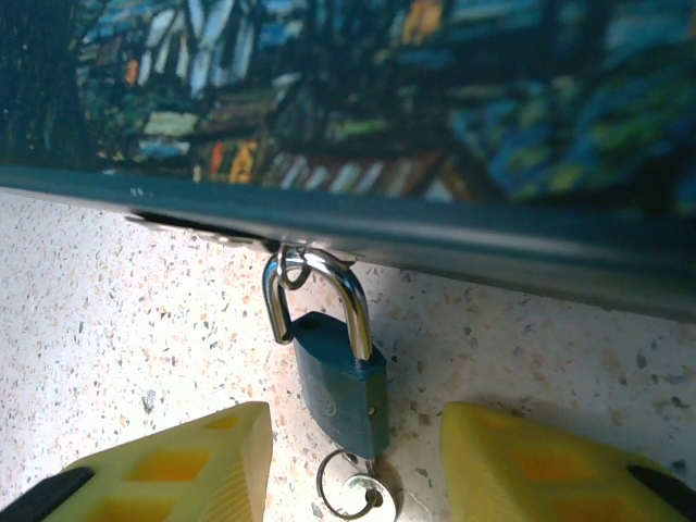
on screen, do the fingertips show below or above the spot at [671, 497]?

Above

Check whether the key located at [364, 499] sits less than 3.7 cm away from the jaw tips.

Yes

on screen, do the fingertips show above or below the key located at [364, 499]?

Above

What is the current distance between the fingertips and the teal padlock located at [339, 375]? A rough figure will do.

2 cm

